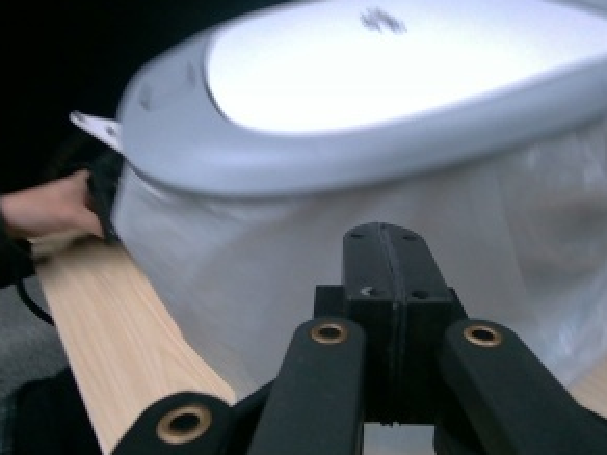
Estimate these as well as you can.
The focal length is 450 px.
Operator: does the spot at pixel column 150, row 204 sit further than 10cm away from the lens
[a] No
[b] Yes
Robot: b
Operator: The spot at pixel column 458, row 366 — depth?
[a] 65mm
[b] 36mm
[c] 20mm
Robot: a
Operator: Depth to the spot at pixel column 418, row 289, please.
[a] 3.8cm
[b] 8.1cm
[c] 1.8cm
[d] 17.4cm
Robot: b
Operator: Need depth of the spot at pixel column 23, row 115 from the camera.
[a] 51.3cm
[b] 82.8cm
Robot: b
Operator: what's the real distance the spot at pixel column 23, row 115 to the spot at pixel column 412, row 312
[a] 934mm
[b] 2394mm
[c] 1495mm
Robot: a
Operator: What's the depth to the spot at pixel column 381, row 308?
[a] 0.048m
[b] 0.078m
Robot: b
